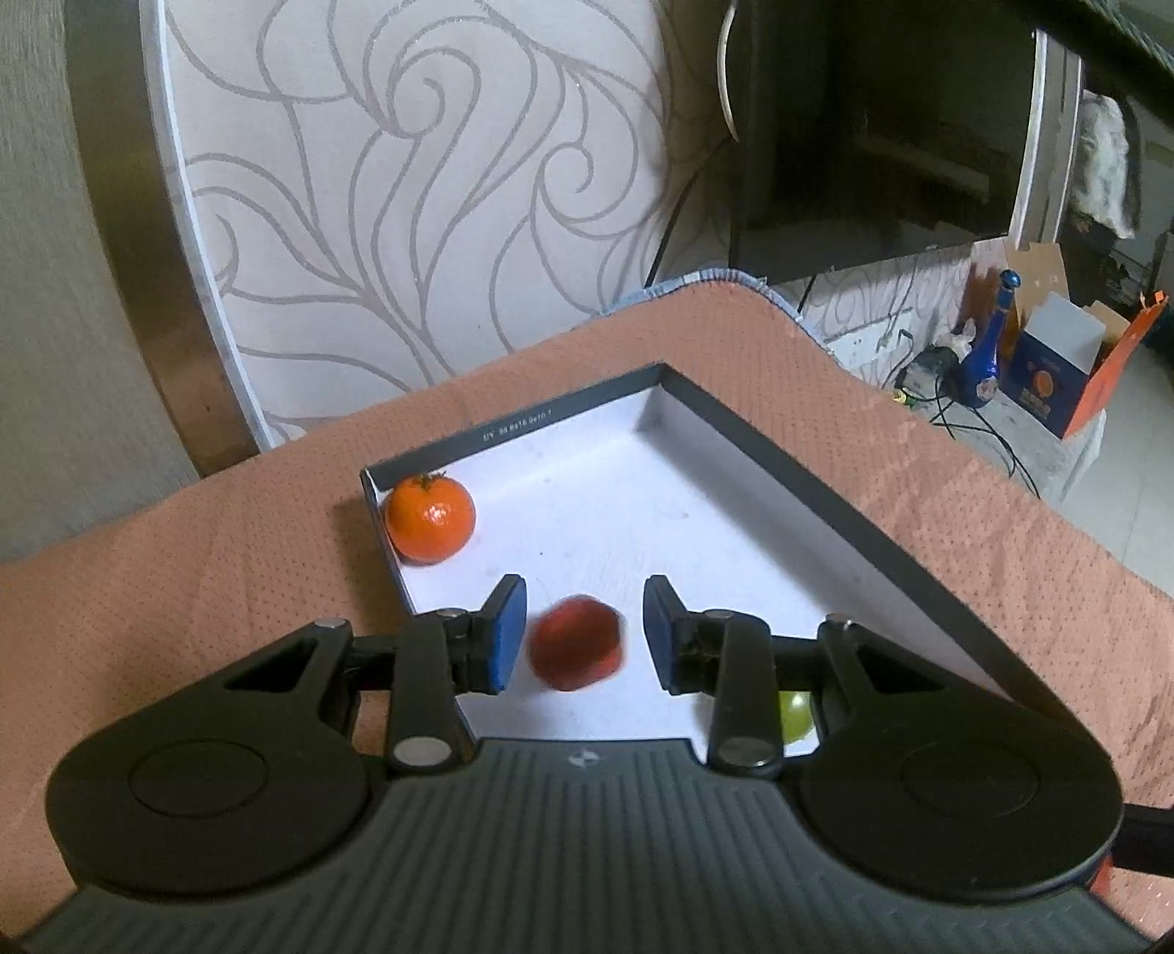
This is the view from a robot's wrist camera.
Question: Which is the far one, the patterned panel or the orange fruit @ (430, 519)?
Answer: The patterned panel

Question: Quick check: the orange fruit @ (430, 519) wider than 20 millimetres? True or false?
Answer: True

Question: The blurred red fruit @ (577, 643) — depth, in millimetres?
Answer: About 153 millimetres

